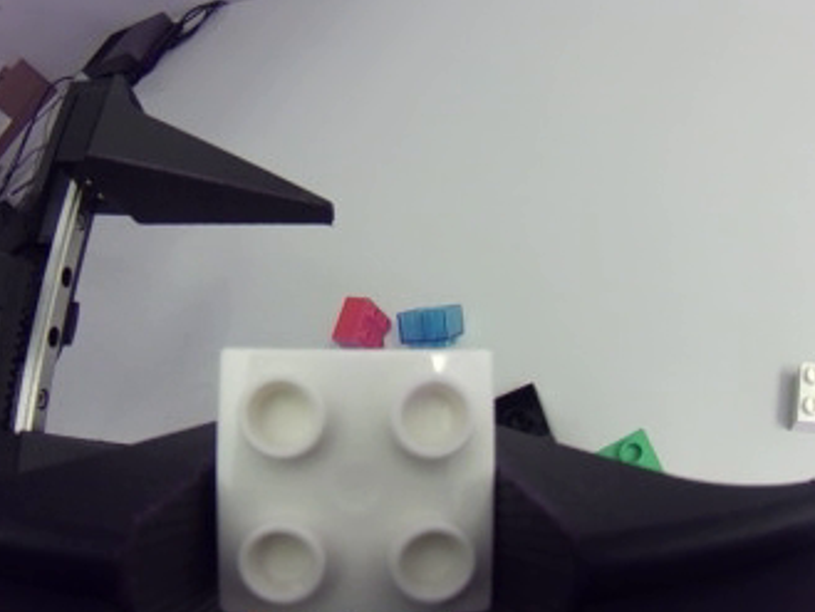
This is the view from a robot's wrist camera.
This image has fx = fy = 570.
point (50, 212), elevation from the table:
24.8 cm
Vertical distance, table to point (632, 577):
25.2 cm
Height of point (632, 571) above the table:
25.3 cm
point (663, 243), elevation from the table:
0.0 cm
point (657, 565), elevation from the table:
25.3 cm
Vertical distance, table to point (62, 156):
25.5 cm
